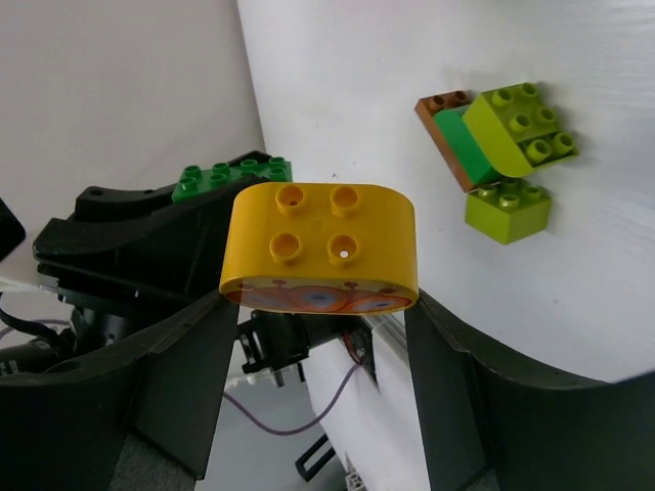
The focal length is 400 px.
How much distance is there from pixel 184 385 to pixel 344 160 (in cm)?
36.6

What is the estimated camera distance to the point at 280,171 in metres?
0.215

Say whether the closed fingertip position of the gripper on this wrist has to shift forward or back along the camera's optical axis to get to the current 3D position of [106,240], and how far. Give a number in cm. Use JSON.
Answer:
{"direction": "forward", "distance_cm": 5.1}

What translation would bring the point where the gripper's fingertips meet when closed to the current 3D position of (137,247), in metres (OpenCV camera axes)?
(-0.093, -0.017, 0.050)

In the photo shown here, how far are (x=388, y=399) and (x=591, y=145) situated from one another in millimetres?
434

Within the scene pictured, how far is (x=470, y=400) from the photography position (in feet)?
0.246

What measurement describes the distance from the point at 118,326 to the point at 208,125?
54.2 cm

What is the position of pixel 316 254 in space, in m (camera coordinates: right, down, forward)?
(-0.005, 0.003, 0.112)

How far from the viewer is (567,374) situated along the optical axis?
7.1cm

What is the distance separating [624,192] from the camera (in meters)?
0.177

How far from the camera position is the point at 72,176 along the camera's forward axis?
634 mm

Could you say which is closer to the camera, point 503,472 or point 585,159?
point 503,472

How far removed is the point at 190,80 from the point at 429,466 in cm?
68.9

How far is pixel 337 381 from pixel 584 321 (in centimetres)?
61.6

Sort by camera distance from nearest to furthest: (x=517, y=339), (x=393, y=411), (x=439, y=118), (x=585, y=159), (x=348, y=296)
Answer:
(x=348, y=296), (x=585, y=159), (x=439, y=118), (x=517, y=339), (x=393, y=411)

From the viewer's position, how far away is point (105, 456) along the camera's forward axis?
0.066m

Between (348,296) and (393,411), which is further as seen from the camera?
(393,411)

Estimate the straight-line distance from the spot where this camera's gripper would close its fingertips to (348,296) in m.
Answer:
0.025

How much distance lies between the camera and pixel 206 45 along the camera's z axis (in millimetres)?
642

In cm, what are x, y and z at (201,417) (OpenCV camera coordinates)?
(-3.7, 4.8, 10.8)

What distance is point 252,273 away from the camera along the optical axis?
0.113 m

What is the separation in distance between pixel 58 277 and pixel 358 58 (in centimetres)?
27.9

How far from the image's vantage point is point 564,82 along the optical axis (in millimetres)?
187

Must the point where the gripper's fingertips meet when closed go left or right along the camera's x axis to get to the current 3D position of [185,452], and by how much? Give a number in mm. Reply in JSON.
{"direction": "left", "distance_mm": 31}

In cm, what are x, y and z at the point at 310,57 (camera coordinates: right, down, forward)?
(-2.8, -20.2, 43.7)

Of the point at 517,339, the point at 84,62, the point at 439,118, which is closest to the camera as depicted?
the point at 439,118

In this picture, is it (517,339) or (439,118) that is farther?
(517,339)
